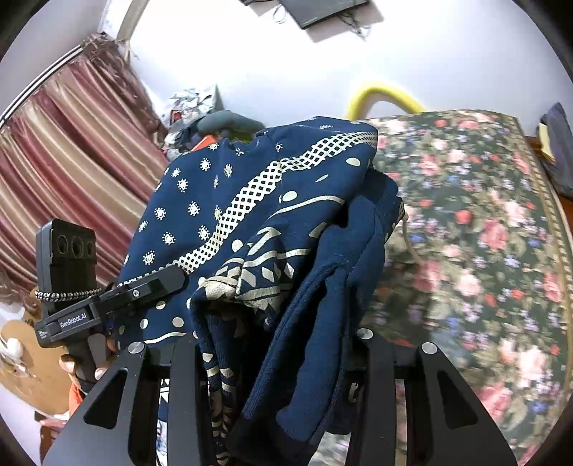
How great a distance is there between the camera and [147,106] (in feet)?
5.039

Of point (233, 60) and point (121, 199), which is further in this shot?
point (121, 199)

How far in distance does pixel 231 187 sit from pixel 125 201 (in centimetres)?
176.8

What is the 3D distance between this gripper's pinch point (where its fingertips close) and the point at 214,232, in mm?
70

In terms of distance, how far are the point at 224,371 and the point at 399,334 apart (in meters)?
0.269

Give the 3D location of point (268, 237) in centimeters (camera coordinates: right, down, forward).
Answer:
(-0.5, 0.0, 9.5)

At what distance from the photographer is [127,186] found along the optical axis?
1462 millimetres

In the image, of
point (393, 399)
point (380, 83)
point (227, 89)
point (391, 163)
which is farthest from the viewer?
point (227, 89)

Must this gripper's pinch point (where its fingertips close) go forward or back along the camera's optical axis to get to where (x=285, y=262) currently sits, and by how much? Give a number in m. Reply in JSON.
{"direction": "back", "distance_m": 0.038}

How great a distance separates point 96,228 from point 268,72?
166.8 cm

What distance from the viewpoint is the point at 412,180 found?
0.402 metres

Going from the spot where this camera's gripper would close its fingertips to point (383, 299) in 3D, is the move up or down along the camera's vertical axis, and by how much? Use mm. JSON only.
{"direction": "down", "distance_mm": 63}

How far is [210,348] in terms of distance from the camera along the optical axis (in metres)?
0.069

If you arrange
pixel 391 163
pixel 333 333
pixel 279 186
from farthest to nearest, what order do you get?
pixel 391 163, pixel 279 186, pixel 333 333

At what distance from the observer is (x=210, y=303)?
74mm

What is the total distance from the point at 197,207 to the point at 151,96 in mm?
2270

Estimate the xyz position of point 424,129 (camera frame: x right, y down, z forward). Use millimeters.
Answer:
(354, -262, 406)

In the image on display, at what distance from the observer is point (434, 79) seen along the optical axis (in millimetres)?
696

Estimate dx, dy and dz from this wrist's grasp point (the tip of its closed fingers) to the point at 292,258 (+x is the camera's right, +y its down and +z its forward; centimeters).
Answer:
(0.4, -2.7, -3.8)

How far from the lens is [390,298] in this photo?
0.990ft

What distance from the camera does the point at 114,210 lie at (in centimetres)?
137.2

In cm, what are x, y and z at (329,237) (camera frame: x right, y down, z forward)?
(2.2, 0.0, 9.4)

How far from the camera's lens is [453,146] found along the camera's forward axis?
333mm

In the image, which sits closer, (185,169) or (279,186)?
(279,186)

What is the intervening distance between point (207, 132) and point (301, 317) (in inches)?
60.48

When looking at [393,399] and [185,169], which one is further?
[185,169]

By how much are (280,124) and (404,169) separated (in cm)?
125.8
